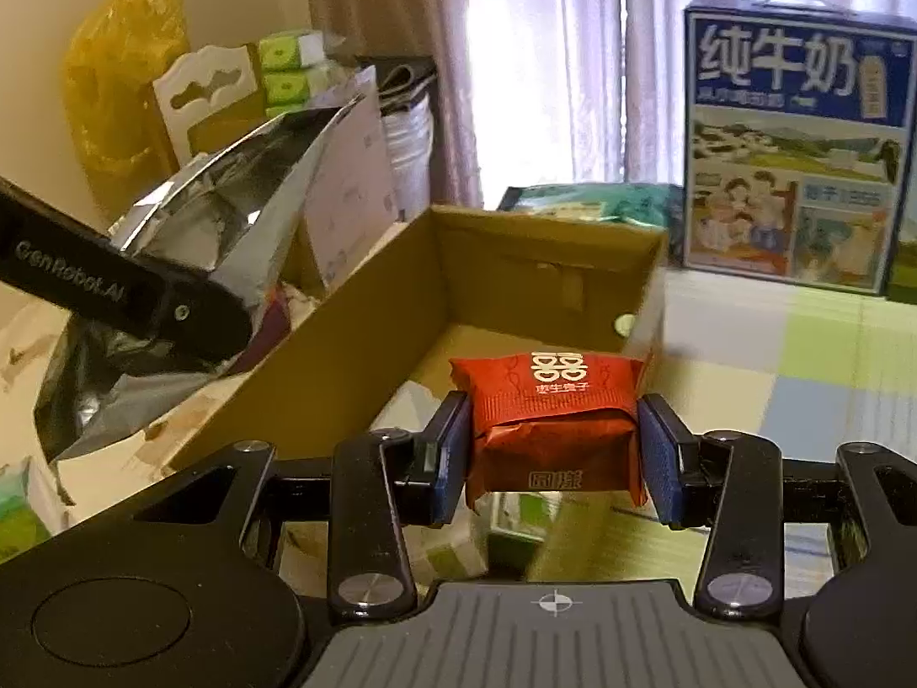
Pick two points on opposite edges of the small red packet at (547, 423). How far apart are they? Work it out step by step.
Physical size ~ 3.1 cm
Endpoints: (546, 352), (549, 490)
Size in pixels = sqrt((549 - 546)**2 + (490 - 352)**2) = 138 px
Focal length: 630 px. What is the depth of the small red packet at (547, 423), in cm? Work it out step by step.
Depth = focal length * physical size / size in pixels = 630 * 3.1 / 138 = 14.2 cm
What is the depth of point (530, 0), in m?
1.563
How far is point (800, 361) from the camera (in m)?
0.536
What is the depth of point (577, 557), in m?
0.325
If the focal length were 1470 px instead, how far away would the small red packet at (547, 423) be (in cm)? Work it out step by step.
Depth = focal length * physical size / size in pixels = 1470 * 3.1 / 138 = 33.0 cm
